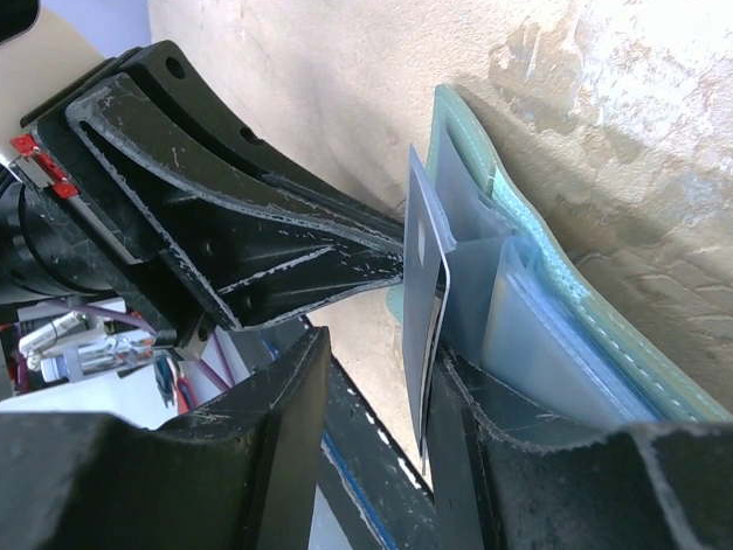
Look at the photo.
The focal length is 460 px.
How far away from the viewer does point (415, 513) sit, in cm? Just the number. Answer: 23
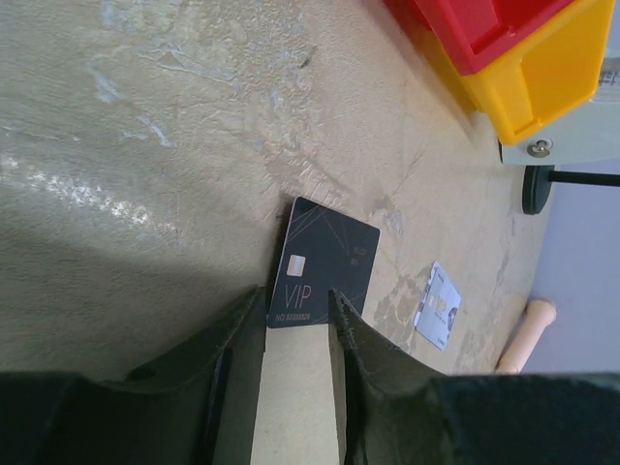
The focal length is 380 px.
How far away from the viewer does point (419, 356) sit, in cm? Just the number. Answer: 31
